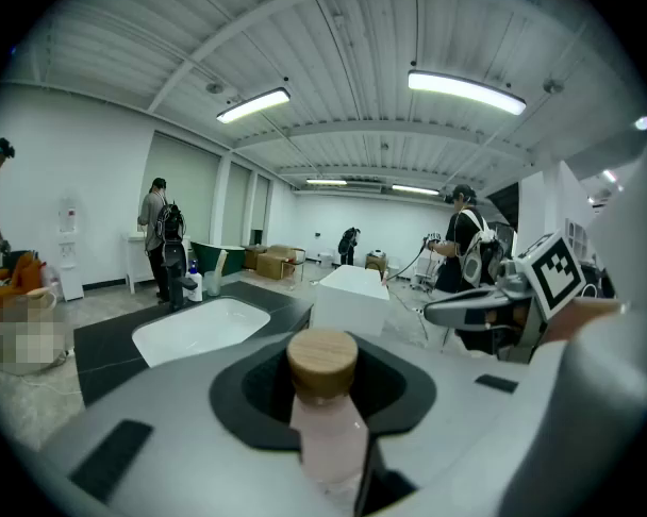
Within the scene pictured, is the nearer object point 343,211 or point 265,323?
point 265,323

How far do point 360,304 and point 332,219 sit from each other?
12.947ft

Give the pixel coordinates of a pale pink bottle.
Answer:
[331,442]

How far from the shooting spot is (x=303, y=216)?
17.557 feet

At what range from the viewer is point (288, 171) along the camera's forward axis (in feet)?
13.01

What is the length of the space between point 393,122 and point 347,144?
1.06 metres

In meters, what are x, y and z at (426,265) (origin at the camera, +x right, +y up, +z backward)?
(2.573, -0.179, -3.642)

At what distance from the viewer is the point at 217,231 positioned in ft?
9.78

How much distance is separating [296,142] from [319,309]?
9.821ft

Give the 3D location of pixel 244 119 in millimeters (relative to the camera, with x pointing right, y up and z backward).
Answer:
(-1285, 2289, -1950)

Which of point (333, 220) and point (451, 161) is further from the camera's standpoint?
point (333, 220)

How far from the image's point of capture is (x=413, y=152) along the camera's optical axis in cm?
236.2

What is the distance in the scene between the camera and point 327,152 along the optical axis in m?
2.97

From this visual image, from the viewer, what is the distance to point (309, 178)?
177.28 inches

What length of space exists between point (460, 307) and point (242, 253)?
356.9 cm

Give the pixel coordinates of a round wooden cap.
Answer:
(322, 361)

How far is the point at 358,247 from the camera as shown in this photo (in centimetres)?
489.5

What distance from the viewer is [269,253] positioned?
11.049 ft

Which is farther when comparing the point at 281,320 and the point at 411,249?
the point at 411,249
